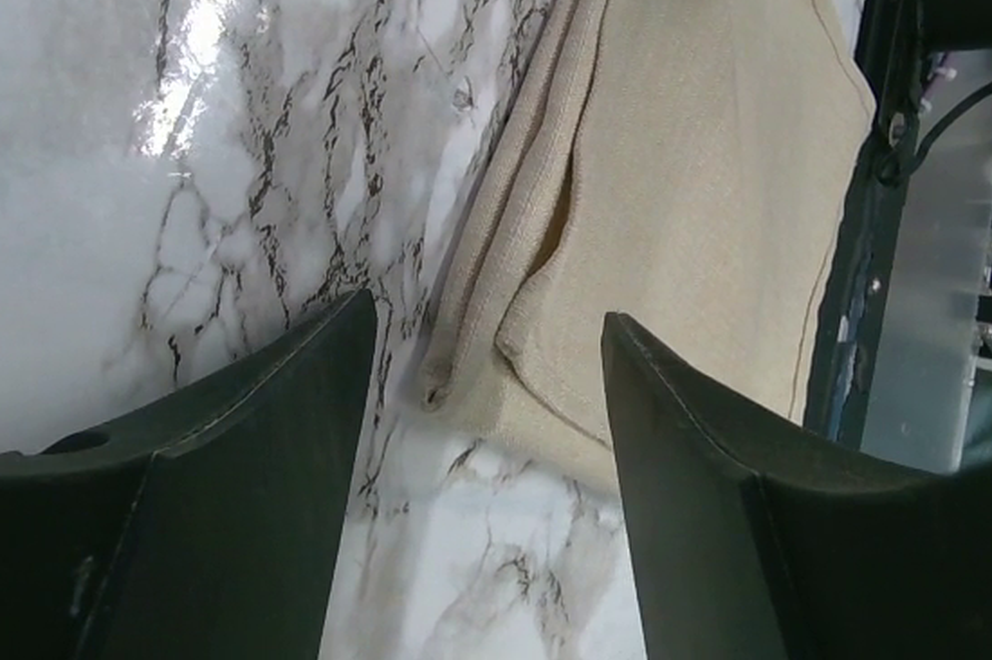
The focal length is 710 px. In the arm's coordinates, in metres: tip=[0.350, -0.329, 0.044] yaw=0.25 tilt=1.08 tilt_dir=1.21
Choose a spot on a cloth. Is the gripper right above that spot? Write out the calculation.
Cloth: at (666, 177)
Where the gripper would land: (405, 315)
Gap right in the picture ≈ 0.112 m
Gap up in the picture ≈ 0.034 m
Picture right, in the arm's axes = (cos(yaw), sin(yaw)) = (cos(0.25), sin(0.25)) = (0.969, 0.247)
Picture up, in the arm's axes = (-sin(yaw), cos(yaw)) = (-0.247, 0.969)
Move = gap right · picture right + gap up · picture up = 0.112 · (0.969, 0.247) + 0.034 · (-0.247, 0.969) = (0.100, 0.061) m
Target = tip + move = (0.350, -0.329) + (0.100, 0.061) = (0.450, -0.268) m
Length of the move = √(0.100² + 0.061²) = 0.117 m
Lined up (within 0.02 m)? 0.117 ≥ 0.02, so no
